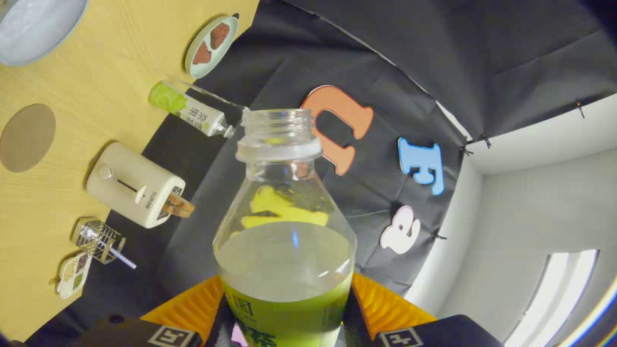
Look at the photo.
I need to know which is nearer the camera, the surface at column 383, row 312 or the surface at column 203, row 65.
The surface at column 383, row 312
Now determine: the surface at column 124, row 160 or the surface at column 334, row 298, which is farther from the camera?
The surface at column 124, row 160
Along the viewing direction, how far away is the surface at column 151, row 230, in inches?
23.7 inches
